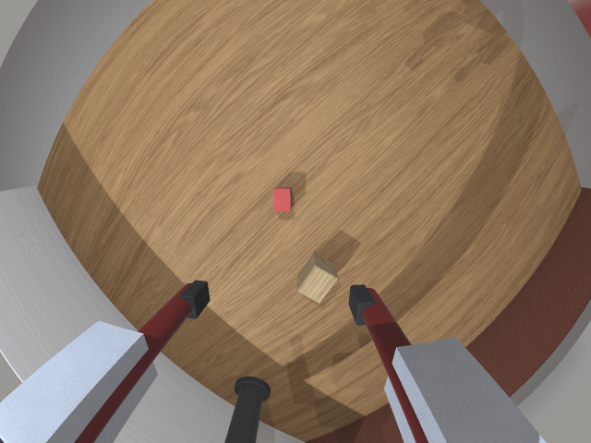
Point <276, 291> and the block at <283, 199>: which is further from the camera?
My answer is point <276, 291>.

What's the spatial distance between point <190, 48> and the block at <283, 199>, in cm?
35.7 centimeters

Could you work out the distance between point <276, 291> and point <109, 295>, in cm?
The distance is about 44.8 centimeters.

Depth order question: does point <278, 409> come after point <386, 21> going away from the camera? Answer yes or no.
Yes.

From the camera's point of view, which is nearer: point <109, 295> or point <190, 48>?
I'd say point <190, 48>.

